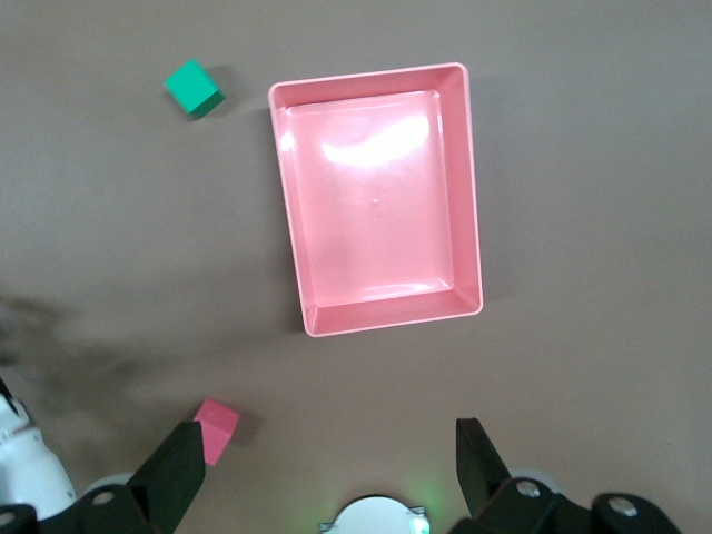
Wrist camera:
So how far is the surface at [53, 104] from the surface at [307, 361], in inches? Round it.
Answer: 20 in
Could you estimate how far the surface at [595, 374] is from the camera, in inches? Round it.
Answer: 28 in
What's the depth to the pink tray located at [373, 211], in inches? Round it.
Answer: 25 in
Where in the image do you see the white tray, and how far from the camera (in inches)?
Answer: no white tray in view
